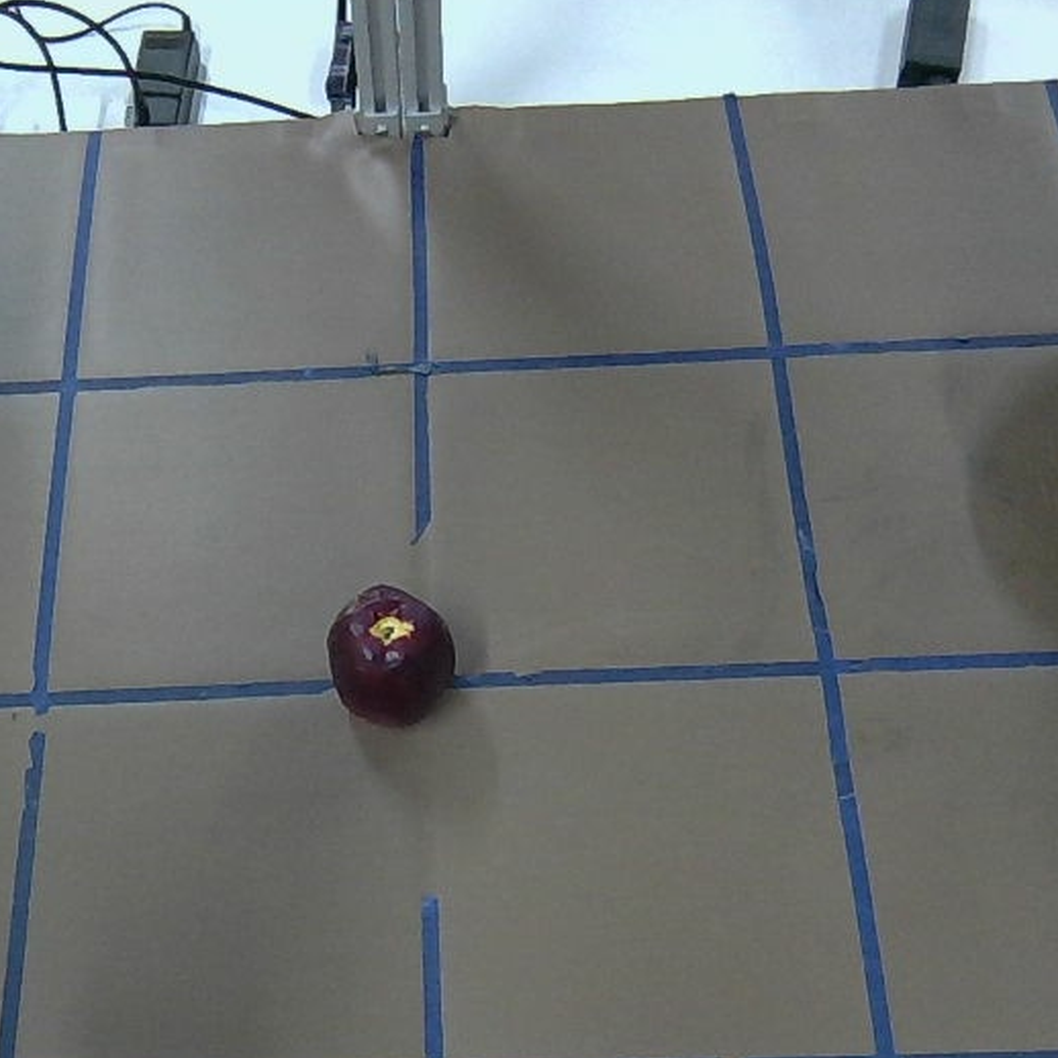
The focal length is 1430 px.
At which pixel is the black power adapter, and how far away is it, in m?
(936, 17), 1.172 m
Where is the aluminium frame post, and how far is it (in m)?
(397, 17), 0.973 m
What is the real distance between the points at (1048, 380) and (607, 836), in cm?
44.0
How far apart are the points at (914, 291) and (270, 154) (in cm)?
47.9
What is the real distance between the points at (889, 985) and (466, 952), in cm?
23.6
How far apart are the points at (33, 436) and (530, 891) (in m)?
0.465
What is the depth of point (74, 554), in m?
0.941
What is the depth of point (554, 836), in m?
0.838
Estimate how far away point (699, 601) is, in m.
0.898
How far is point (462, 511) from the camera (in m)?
0.936
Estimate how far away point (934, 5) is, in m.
1.191
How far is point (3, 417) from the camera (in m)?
0.988
